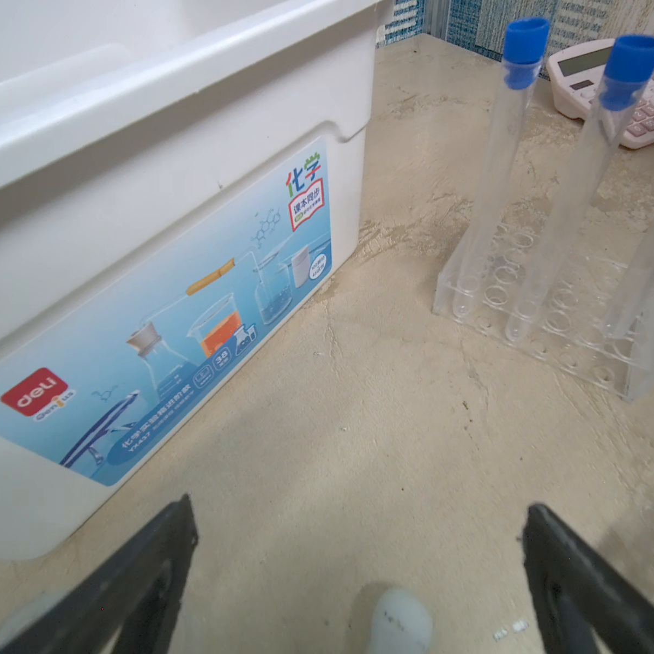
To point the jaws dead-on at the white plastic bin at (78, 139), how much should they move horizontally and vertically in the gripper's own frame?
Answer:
7.2 cm left and 8.3 cm up
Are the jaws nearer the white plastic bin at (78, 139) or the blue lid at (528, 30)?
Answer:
white plastic bin
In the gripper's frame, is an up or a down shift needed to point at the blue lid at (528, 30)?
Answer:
up
